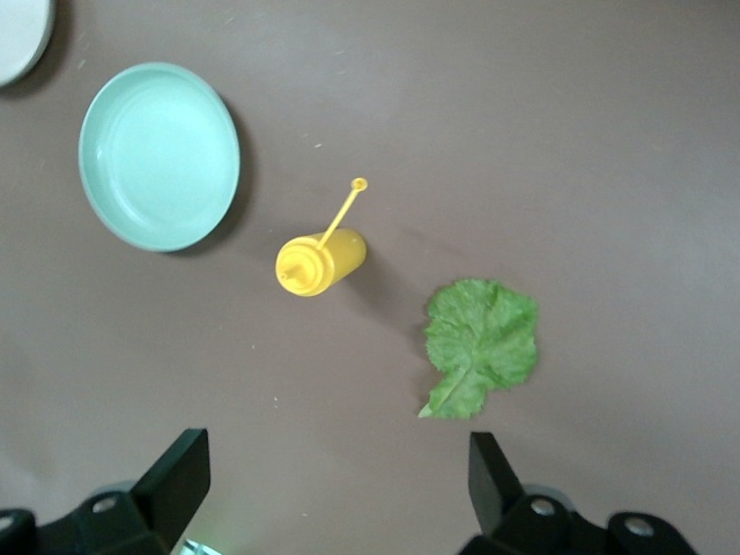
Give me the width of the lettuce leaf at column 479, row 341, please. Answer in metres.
0.111m
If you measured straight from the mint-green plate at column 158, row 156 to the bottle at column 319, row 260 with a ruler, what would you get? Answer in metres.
0.297m
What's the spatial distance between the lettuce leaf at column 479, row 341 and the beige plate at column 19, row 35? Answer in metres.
0.632m
